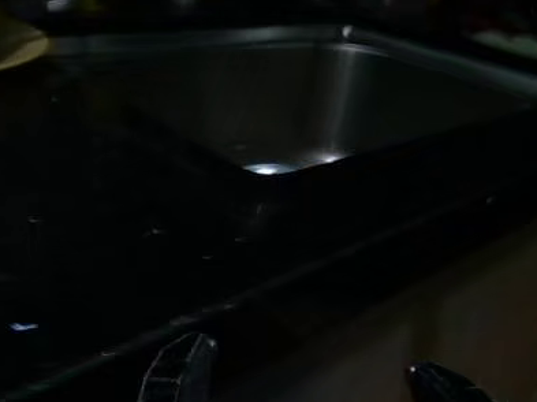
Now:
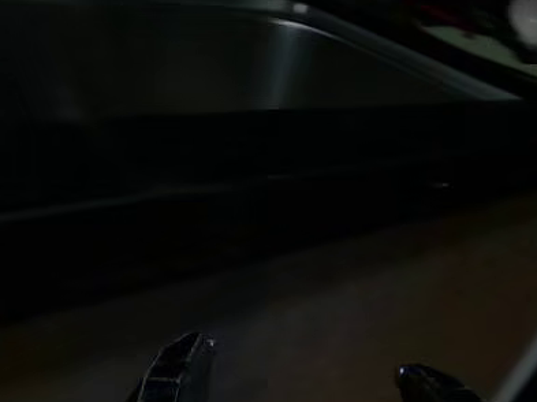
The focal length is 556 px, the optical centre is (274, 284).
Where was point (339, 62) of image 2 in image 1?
[396, 76]
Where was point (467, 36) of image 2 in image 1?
[509, 38]
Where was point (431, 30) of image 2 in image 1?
[477, 38]
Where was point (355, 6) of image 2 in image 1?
[400, 23]
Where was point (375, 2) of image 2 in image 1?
[410, 16]
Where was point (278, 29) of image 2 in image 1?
[336, 54]
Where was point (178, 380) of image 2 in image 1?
on the gripper
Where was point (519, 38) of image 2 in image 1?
out of view
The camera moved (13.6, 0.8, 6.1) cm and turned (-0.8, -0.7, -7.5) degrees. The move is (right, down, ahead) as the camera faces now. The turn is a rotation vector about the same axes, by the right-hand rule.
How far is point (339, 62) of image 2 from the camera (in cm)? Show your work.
Match in image 1: (396, 76)
Lens distortion: small
Without the rotation = (396, 76) rotated by (0.8, 0.7, 7.5) degrees = (431, 85)
Parallax in x = 431 - 339 = 92 px
Pixels from centre = 431 - 274 = 157 px
Depth = (focal length * move right - pixels from centre * move ahead) / parallax = (556 * 13.6 - 157 * 6.1) / 92 = (7561.6 - 957.7) / 92 = 6603.9 / 92 = 71.8 cm
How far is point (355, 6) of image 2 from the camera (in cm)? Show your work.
Match in image 1: (400, 23)
Lens distortion: small
Without the rotation = (400, 23) rotated by (0.8, 0.7, 7.5) degrees = (442, 32)
Parallax in x = 442 - 355 = 87 px
Pixels from centre = 442 - 274 = 168 px
Depth = (focal length * move right - pixels from centre * move ahead) / parallax = (556 * 13.6 - 168 * 6.1) / 87 = (7561.6 - 1024.8) / 87 = 6536.8 / 87 = 75.1 cm
